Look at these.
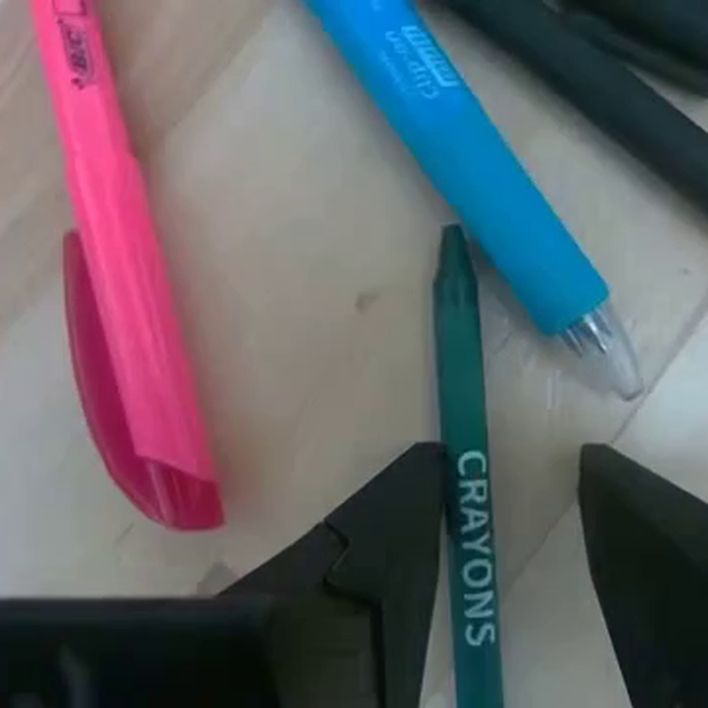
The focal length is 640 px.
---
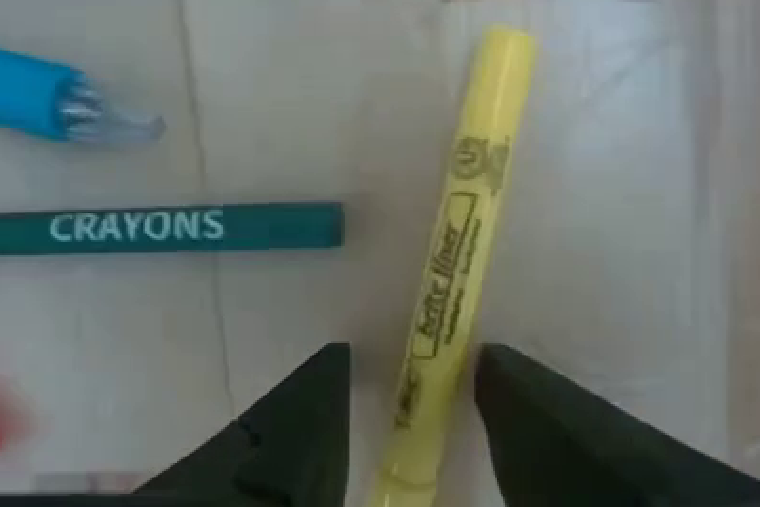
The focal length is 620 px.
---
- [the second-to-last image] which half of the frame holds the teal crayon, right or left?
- Right.
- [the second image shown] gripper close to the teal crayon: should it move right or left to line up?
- Left.
